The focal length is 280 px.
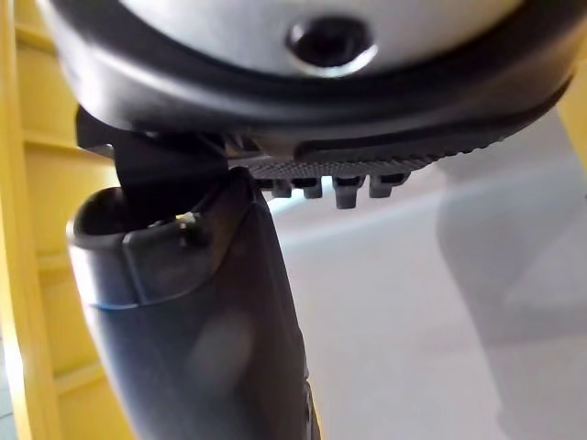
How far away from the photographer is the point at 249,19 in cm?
4.5

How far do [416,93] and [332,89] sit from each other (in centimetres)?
1.6

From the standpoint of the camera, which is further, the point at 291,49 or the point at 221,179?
the point at 221,179

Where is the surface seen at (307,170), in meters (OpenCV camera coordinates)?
(0.003, -0.017, 0.086)

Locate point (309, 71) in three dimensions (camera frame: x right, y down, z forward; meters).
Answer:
(0.002, -0.029, 0.053)

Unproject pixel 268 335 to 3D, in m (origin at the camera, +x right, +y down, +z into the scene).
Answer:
(-0.008, 0.030, 0.074)

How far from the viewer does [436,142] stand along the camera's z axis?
0.216 feet

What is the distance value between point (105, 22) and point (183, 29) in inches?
0.57

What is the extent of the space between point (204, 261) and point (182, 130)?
0.100 feet

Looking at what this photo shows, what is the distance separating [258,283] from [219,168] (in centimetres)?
3.2

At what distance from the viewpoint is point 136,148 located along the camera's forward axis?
6.7cm

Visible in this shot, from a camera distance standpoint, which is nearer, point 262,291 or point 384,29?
point 384,29

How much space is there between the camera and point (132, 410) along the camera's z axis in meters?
0.067

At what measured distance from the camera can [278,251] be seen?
0.086 meters

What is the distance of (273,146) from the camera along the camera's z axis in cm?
6.7

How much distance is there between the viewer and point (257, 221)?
0.254ft

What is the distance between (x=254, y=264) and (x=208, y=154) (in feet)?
0.099

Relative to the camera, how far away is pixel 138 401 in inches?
2.63

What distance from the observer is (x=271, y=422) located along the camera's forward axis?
0.246 feet

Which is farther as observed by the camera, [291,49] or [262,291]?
[262,291]

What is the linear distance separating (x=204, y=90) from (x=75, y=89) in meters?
0.033
